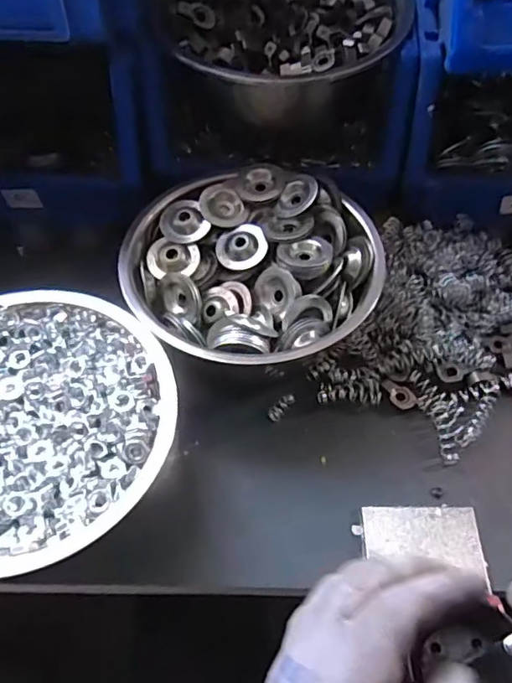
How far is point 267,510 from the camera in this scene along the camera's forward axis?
0.384 meters

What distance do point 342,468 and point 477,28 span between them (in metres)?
0.297

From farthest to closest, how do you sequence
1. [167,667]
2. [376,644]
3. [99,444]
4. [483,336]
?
[167,667] → [483,336] → [99,444] → [376,644]

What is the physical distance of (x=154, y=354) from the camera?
0.364 metres

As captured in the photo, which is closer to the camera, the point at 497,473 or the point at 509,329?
the point at 497,473

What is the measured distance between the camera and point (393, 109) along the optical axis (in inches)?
17.32

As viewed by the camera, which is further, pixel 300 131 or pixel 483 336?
pixel 300 131

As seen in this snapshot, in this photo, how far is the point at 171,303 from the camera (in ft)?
1.374

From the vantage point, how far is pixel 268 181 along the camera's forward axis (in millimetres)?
452

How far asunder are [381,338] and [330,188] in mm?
120

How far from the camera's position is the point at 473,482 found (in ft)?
1.259

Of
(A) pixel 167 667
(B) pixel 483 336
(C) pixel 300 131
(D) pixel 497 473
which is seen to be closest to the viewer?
(D) pixel 497 473

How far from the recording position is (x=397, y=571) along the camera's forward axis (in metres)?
0.235

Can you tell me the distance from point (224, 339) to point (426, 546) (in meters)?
0.189

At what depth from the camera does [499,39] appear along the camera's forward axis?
1.202 feet

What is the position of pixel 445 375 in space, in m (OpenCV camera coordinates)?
(0.143, 0.026, 0.422)

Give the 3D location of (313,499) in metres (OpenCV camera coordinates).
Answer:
(0.040, 0.110, 0.385)

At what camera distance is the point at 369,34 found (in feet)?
1.425

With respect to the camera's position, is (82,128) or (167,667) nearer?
(82,128)

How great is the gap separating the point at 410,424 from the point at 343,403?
5.1 centimetres

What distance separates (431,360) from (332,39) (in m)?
0.256

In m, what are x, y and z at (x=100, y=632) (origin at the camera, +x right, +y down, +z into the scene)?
(-0.193, 0.362, 0.681)

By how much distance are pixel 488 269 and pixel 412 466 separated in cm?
18.9
